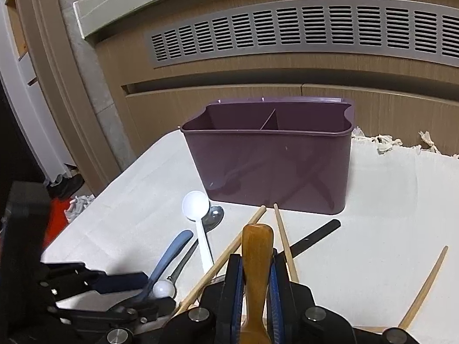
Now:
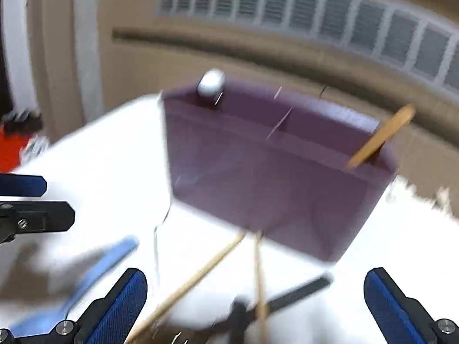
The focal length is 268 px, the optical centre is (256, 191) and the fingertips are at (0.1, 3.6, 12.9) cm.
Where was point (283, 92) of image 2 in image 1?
[268, 97]
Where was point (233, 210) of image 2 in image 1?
[255, 195]
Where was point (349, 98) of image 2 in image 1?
[323, 87]
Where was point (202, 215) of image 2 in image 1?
[234, 206]
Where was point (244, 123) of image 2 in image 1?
[246, 129]
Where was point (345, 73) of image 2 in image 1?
[311, 67]
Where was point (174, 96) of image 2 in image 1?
[189, 125]
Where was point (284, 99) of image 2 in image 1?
[270, 100]
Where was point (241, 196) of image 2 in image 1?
[258, 182]
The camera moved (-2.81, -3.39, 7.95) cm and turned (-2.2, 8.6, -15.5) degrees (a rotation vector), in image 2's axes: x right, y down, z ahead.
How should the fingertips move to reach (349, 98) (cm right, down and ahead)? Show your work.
In image 1: (323, 87)
Lens distortion: large, but it mostly cancels out here
Without the rotation = (323, 87) rotated by (2.2, -8.6, 15.5) degrees = (309, 95)
Parallax in x = 309 - 349 = -40 px
Pixels from centre = 309 - 256 = 53 px
Depth = (focal length * move right - pixels from centre * move ahead) / parallax = (268 * (-2.81) - 53 * 7.95) / (-40) = (-753.08 - 421.35) / (-40) = -1174.43 / (-40) = 29.4 cm
Right of the camera ≈ 11.3 cm
Down from the camera ≈ -11.2 cm
Offset = (right, down, depth) - fingertips = (11.3, -11.2, 29.4) - (0.1, 3.6, 12.9) = (11.2, -14.8, 16.5) cm
Would closing now pinch that exact spot? no
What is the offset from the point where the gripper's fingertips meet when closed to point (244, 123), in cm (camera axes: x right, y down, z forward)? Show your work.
In image 1: (246, 129)
Lens distortion: too large to triangulate
Depth by eye ≈ 25.5 cm
Right of the camera = (x - centre x) * depth / focal length = (244 - 256) * 25.5 / 268 = -1.1 cm
Down from the camera = (y - centre y) * depth / focal length = (123 - 191) * 25.5 / 268 = -6.5 cm
Offset = (right, down, depth) - fingertips = (-1.1, -6.5, 25.5) - (0.1, 3.6, 12.9) = (-1.2, -10.1, 12.6) cm
Would closing now pinch that exact spot? no
